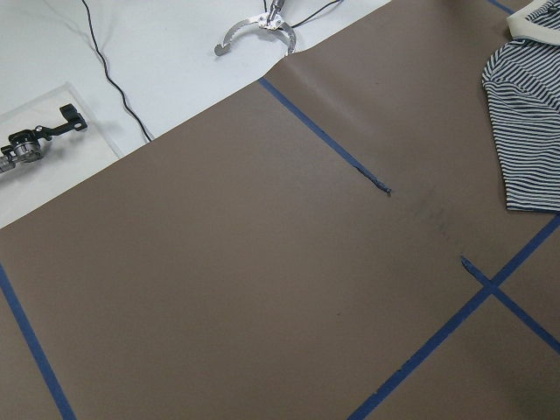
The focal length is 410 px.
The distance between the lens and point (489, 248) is 45.1 cm.
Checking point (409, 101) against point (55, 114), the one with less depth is point (409, 101).
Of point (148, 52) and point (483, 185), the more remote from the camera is point (148, 52).
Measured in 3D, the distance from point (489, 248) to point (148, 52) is 67.1 cm.
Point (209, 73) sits 73.9 cm from the camera.
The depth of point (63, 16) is 82.6 cm.
